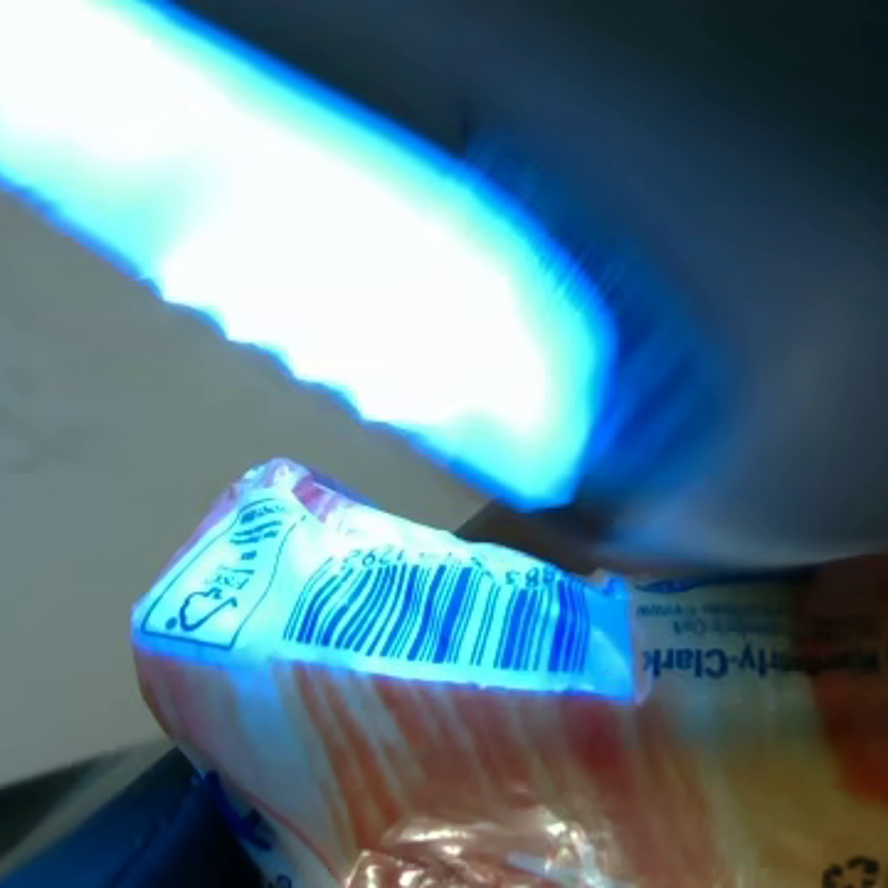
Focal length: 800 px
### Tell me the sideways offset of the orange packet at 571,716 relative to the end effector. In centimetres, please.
right 0.3

